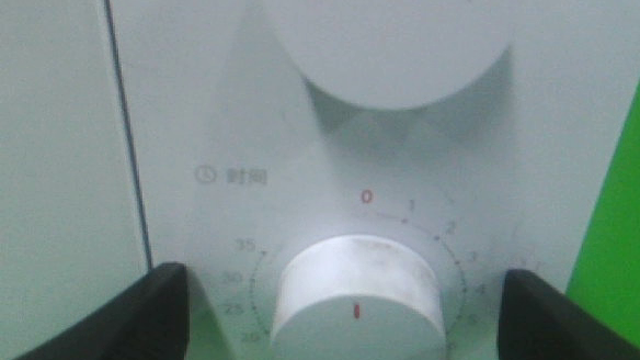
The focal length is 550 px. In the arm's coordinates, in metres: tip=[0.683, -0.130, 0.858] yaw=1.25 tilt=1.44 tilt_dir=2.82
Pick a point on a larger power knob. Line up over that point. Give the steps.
Larger power knob: pixel (389, 1)
Where the gripper would land: (352, 304)
Offset right in the image ≈ -0.001 m
Offset up in the image ≈ -0.014 m, ignoring height (the point only appears above the landing spot because of the viewpoint)
Image right, in the arm's axes = (cos(yaw), sin(yaw)) = (cos(1.25), sin(1.25)) = (0.315, 0.949)
Image up, in the arm's axes = (-sin(yaw), cos(yaw)) = (-0.949, 0.315)
Move = offset right × image right + offset up × image up = -0.001 × (0.315, 0.949) + (-0.014) × (-0.949, 0.315) = (0.013, -0.005) m
Target = tip + move = (0.683, -0.130) + (0.013, -0.005) = (0.696, -0.135) m
Length of the move = √(0.013² + (-0.005)²) = 0.014 m
Already lined up (within 0.02 m)? 0.014 < 0.02, so yes
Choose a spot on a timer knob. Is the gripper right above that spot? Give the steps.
Timer knob: pixel (356, 319)
Where the gripper would land: (352, 304)
Offset right in the image ≈ 0.000 m
Offset up in the image ≈ -0.013 m
Image right, in the arm's axes = (cos(yaw), sin(yaw)) = (cos(1.25), sin(1.25)) = (0.315, 0.949)
Image up, in the arm's axes = (-sin(yaw), cos(yaw)) = (-0.949, 0.315)
Move = offset right × image right + offset up × image up = 0.000 × (0.315, 0.949) + (-0.013) × (-0.949, 0.315) = (0.012, -0.004) m
Target = tip + move = (0.683, -0.130) + (0.012, -0.004) = (0.695, -0.134) m
Length of the move = √(0.012² + (-0.004)²) = 0.013 m
Lined up (within 0.02 m)? 0.013 < 0.02, so yes
